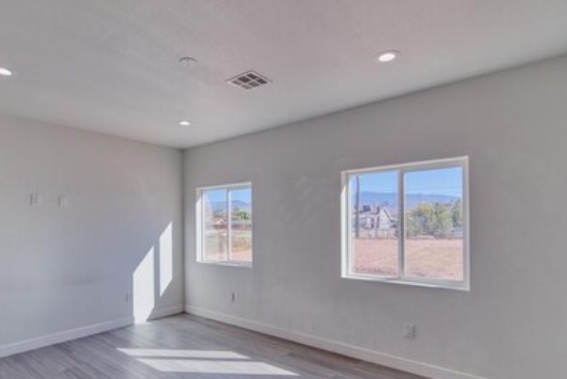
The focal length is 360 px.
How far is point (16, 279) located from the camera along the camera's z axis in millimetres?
3632

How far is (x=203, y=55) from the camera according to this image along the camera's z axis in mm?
2698

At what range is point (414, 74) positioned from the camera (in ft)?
10.7

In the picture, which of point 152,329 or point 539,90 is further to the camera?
point 152,329

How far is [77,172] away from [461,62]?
13.8 feet

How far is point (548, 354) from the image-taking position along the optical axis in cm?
291

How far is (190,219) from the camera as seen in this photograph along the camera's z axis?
18.4 ft

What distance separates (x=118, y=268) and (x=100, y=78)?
2734 millimetres

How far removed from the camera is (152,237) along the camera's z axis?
517cm

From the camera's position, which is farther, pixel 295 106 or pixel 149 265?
pixel 149 265

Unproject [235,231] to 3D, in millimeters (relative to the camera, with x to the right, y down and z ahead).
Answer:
(-725, 631, 5166)

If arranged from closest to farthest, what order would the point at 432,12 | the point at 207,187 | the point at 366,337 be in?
the point at 432,12 < the point at 366,337 < the point at 207,187

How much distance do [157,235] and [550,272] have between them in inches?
179

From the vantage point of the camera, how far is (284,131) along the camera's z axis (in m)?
4.61

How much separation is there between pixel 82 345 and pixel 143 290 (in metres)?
1.23

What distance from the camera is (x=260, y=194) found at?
15.5 ft

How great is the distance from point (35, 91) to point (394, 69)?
3.14m

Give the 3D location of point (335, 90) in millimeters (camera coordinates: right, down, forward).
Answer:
(443, -883, 3531)

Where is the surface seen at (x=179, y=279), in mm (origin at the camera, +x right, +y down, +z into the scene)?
(-1702, 1479, 5561)

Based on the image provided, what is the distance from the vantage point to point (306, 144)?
439cm

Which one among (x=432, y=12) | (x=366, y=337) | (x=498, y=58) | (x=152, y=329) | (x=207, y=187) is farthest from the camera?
(x=207, y=187)

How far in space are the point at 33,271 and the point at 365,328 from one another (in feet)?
12.4

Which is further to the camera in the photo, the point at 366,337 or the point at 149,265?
the point at 149,265
